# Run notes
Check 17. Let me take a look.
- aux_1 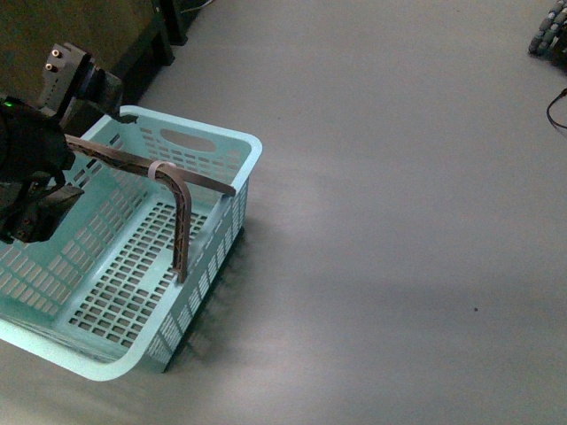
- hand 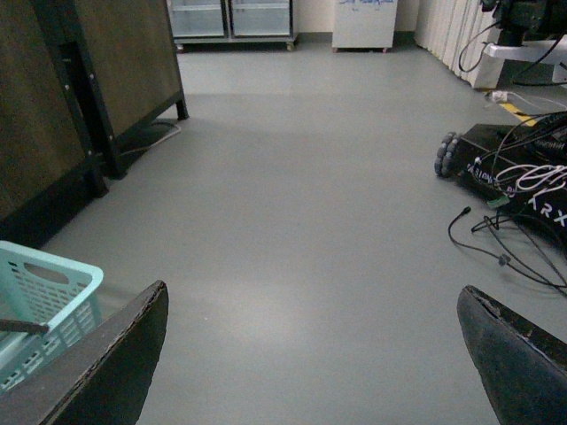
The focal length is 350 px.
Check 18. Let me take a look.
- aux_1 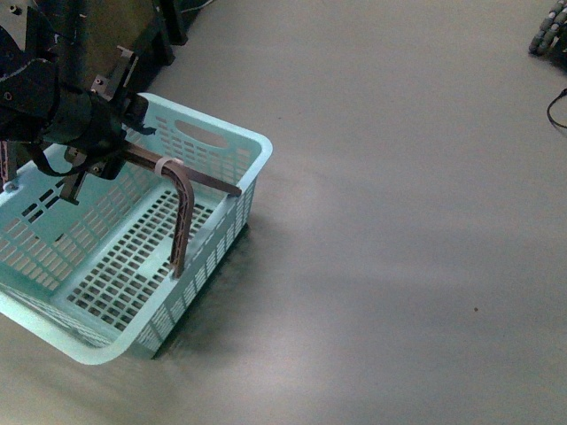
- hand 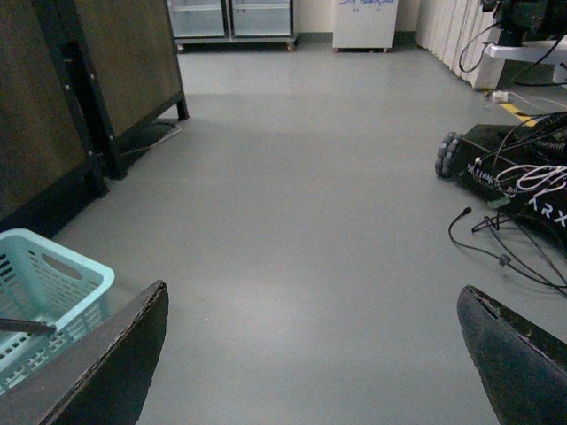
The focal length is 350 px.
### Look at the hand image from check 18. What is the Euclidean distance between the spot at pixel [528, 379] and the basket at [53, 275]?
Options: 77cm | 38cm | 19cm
77cm

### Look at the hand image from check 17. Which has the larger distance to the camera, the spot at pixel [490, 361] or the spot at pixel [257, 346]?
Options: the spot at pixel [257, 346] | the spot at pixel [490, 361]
the spot at pixel [257, 346]

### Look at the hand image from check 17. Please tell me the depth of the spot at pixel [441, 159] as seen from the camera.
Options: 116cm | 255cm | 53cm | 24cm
116cm

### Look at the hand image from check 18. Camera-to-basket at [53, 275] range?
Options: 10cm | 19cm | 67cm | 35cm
67cm

